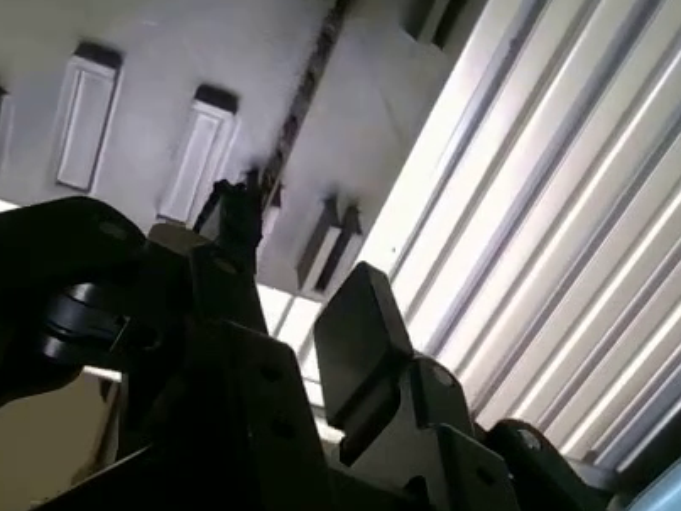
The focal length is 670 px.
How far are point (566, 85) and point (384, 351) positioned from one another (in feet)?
0.651

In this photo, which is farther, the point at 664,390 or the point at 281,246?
the point at 664,390

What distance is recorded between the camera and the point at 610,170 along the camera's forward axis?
30.0 cm

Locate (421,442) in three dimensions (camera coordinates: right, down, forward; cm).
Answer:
(1.2, 2.8, 9.9)

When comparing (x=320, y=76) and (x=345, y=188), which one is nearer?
(x=320, y=76)

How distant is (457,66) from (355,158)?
5.3 cm

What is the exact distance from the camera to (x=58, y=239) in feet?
0.310

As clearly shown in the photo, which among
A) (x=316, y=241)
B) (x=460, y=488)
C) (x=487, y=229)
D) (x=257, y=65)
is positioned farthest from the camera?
(x=487, y=229)

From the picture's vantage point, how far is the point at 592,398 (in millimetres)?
363

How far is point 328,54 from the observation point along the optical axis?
25.6 centimetres

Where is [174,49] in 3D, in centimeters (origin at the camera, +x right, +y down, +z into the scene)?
(-6.2, -7.7, 24.9)

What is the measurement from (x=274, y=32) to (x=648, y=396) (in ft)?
0.881

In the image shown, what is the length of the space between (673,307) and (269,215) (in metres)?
0.204

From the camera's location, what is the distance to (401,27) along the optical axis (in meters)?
0.255

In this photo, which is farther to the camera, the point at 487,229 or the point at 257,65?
the point at 487,229

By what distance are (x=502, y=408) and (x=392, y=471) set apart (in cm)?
27.2

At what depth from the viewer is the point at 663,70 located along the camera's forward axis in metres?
0.281

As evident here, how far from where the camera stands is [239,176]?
0.275 m

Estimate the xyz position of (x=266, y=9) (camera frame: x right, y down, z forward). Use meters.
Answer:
(-0.027, -0.090, 0.246)

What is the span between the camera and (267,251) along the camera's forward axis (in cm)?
29.2

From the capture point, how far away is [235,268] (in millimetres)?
115

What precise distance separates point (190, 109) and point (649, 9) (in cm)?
17.9

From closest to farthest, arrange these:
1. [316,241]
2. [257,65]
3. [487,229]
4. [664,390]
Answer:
[257,65]
[316,241]
[487,229]
[664,390]
